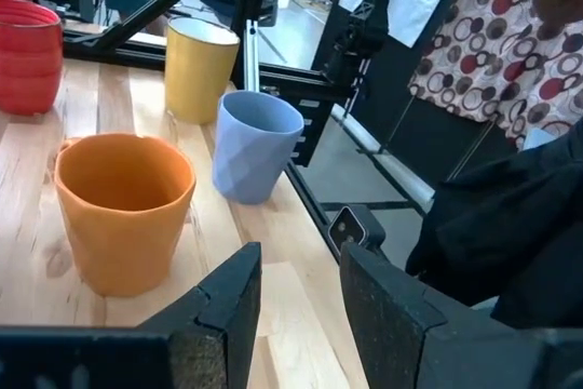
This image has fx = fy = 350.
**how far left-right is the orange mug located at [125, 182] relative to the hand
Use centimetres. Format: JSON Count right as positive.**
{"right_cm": -12.8}

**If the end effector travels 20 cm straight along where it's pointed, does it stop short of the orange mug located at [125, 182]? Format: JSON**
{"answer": false}

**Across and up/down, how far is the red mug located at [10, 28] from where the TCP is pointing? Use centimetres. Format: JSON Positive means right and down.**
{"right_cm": -26.9, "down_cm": -9.5}

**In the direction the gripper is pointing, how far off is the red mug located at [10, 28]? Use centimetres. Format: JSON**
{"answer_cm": 27.7}

